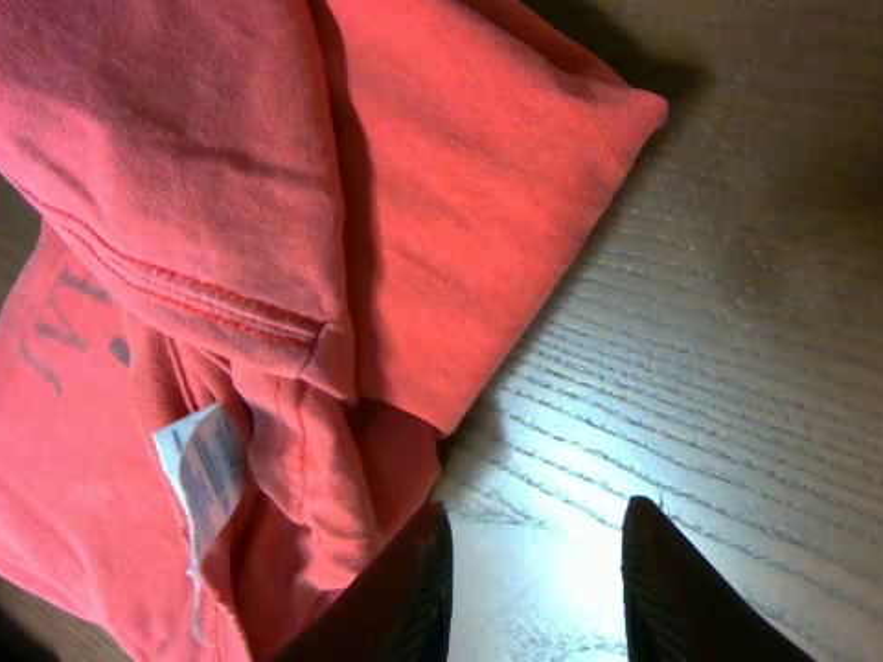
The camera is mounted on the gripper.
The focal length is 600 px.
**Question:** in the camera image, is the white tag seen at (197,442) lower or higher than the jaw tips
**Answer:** Higher.

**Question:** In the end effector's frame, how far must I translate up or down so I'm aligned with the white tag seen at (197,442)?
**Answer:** 23 mm down.

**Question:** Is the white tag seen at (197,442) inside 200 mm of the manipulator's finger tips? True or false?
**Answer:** True.

